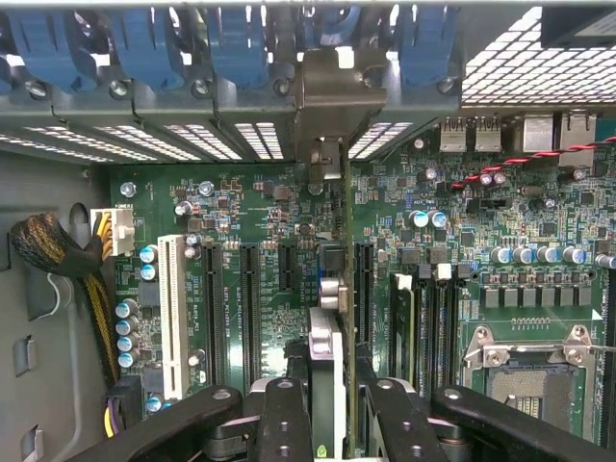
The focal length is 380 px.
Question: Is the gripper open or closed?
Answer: The gripper is mostly closed, with its fingers close together around a thin upright part.

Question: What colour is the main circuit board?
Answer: Green

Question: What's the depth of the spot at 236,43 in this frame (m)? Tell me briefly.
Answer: 0.08 m or so.

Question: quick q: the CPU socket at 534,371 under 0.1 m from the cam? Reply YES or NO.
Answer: NO

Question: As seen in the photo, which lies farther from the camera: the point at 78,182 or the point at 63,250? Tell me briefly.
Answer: I think the point at 78,182.

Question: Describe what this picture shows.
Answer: A black gripper reaches into an open metal computer case, over a motherboard with expansion slots, memory slots and a processor socket, with bundled cables on the left.

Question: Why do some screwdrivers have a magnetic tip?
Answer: A magnetic tip holds steel screws in place so they are less likely to fall off while being driven.

